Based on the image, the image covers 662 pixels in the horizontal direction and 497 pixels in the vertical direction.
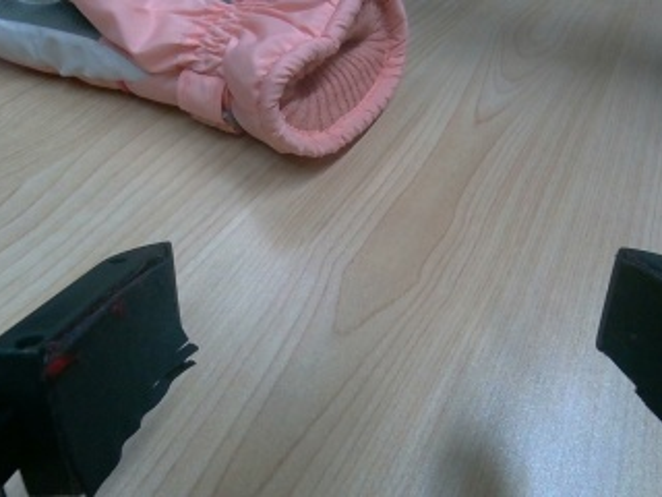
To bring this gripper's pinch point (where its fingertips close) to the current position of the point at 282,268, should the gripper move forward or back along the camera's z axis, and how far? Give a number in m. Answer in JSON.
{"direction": "forward", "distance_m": 0.034}

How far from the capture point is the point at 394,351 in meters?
0.13

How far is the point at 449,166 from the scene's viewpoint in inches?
7.23

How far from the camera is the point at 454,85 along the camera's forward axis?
0.22 meters

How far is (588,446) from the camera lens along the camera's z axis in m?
0.11

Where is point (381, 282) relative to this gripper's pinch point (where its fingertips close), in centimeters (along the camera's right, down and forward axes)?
(0.3, 0.3, 3.2)

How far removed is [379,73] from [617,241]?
0.386 ft

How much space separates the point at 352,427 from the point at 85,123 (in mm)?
167

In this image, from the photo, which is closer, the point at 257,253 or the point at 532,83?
the point at 257,253

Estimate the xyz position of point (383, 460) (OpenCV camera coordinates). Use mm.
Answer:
(13, 52, 110)

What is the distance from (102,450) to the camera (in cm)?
6.7

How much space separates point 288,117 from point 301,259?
5.7 cm

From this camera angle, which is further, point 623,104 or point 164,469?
point 623,104

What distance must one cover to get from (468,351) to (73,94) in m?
0.20

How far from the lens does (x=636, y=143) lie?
0.655 feet

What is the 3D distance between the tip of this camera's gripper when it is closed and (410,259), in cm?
4.1

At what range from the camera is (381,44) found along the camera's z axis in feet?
0.63

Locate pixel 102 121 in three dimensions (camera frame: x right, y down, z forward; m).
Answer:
(-0.097, -0.054, 0.194)

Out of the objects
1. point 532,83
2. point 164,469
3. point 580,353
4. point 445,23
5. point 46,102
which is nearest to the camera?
point 164,469

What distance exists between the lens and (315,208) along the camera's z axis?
165mm

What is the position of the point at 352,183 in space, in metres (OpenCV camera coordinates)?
(0.009, -0.025, 0.175)

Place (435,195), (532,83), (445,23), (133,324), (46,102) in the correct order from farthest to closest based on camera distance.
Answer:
1. (445,23)
2. (532,83)
3. (46,102)
4. (435,195)
5. (133,324)

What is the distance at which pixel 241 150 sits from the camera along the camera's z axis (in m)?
0.18

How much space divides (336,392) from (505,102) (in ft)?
0.55

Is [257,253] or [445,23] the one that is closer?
[257,253]

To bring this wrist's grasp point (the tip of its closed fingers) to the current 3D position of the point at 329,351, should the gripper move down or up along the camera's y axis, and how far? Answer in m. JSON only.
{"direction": "down", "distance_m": 0.022}
